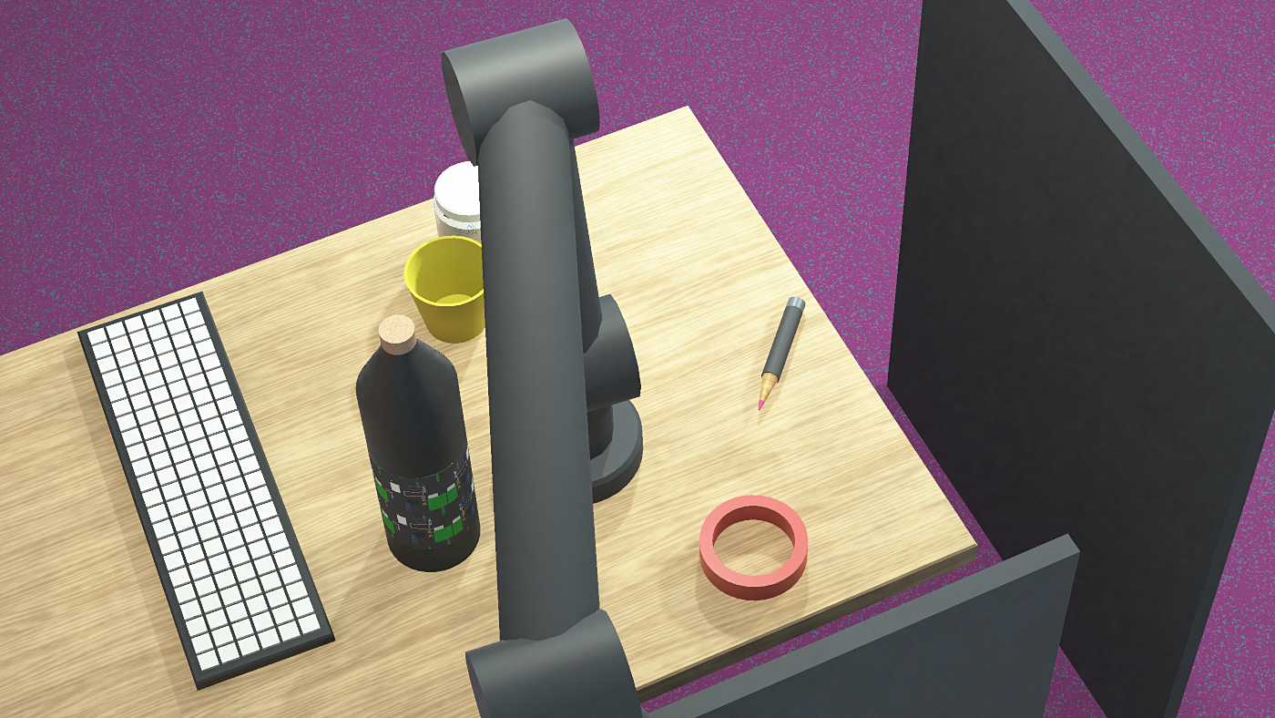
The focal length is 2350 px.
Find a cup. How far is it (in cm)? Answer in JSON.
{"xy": [448, 287], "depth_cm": 235.8}
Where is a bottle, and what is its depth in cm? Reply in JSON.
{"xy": [418, 450], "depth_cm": 201.8}
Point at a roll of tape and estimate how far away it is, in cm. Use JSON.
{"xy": [753, 512], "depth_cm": 218.8}
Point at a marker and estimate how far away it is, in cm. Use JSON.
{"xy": [780, 346], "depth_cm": 229.6}
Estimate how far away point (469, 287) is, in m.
2.356
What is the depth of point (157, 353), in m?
2.316
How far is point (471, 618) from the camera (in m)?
2.143
